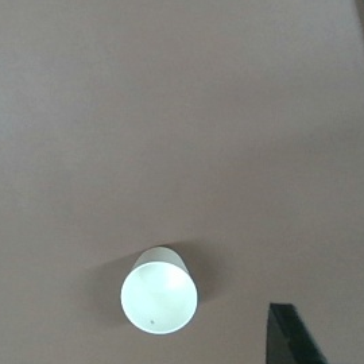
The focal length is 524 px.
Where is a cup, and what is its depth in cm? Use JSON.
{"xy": [159, 292], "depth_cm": 53.1}
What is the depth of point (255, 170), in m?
0.603
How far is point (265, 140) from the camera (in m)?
0.600
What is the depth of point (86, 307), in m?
0.617
